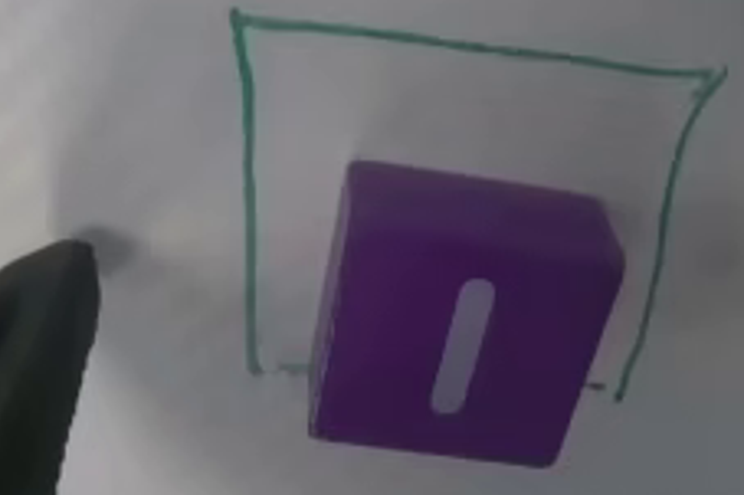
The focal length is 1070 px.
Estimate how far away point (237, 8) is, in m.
0.111
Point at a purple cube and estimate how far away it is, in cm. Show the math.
Position in the image: (473, 283)
Opposite edges: (446, 455), (488, 182)
Size in pixels = √((488 - 446)² + (455 - 182)²) = 276 px
Real size ≈ 3.1 cm
Distance from the camera = focal length · real size / size in pixels = 1070 · 3.1 / 276 = 12.0 cm
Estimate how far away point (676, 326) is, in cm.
13.4
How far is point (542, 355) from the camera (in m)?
0.117
